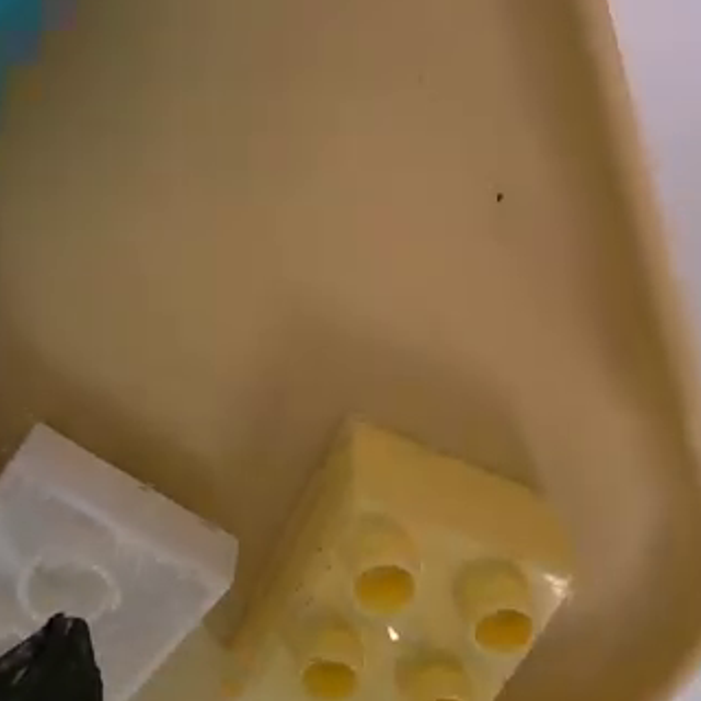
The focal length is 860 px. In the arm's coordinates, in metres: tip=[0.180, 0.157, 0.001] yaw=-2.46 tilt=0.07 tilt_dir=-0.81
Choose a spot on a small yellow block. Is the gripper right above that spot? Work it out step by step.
Small yellow block: at (419, 577)
Spot straight below the gripper: (415, 576)
Error right in the image ≈ 0.000 m
Error up in the image ≈ 0.000 m
Image right, in the arm's axes = (cos(yaw), sin(yaw)) = (cos(-2.46), sin(-2.46)) = (-0.777, -0.630)
Image up, in the arm's axes = (-sin(yaw), cos(yaw)) = (0.630, -0.777)
Move = error right · image right + error up · image up = 0.000 · (-0.777, -0.630) + 0.000 · (0.630, -0.777) = (0.000, 0.000) m
New position = tip + move = (0.180, 0.157) + (0.000, 0.000) = (0.180, 0.157) m
Length of the move = √(0.000² + 0.000²) = 0.000 m
Lined up (within 0.02 m)? 0.000 < 0.02, so yes
